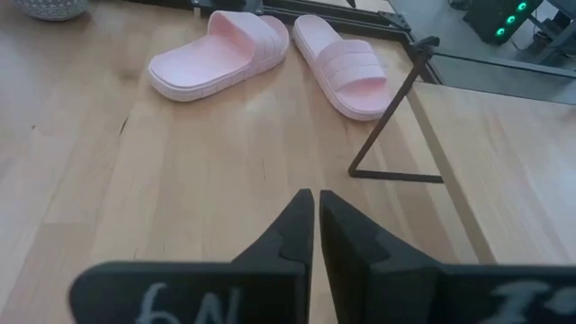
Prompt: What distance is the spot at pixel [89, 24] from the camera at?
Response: 442mm.

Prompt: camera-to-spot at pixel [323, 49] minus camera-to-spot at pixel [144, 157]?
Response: 123mm.

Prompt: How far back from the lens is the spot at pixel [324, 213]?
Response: 93mm.

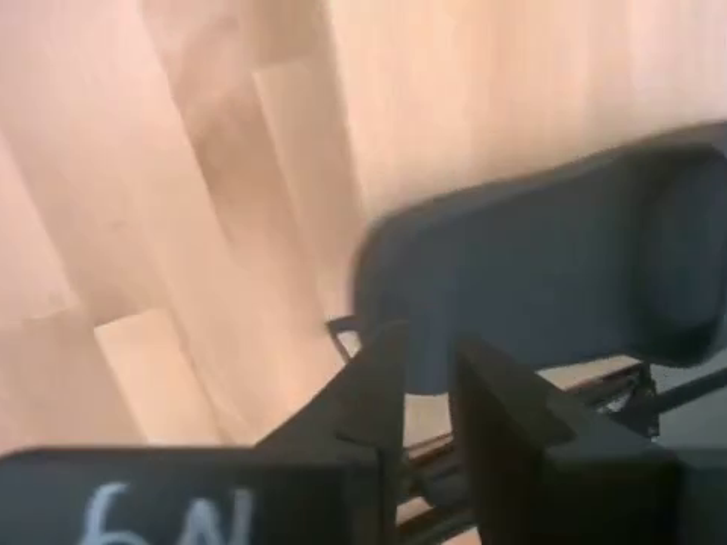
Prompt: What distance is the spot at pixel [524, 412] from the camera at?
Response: 68mm.

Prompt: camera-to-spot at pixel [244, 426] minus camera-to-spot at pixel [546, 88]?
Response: 151mm.

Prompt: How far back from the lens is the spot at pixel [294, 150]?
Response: 320mm.

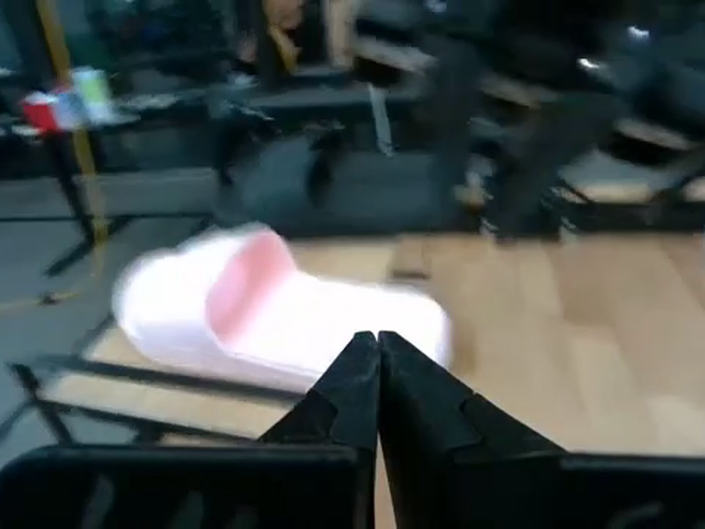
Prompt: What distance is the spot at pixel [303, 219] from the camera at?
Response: 432mm.

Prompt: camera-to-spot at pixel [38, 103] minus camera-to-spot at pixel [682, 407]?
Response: 1669mm.

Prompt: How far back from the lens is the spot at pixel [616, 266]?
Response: 606mm.

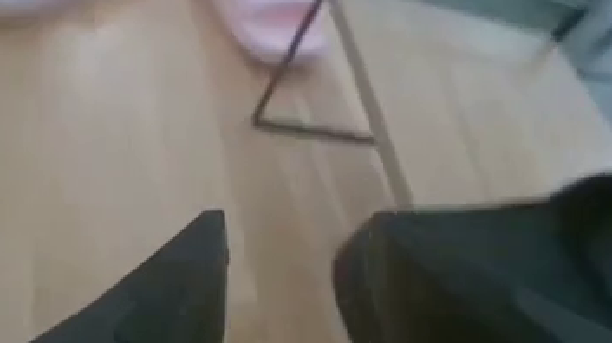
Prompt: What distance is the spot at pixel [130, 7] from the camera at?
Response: 498mm.

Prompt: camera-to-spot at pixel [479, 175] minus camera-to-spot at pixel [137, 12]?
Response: -186mm.

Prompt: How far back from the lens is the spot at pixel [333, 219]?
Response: 447mm.

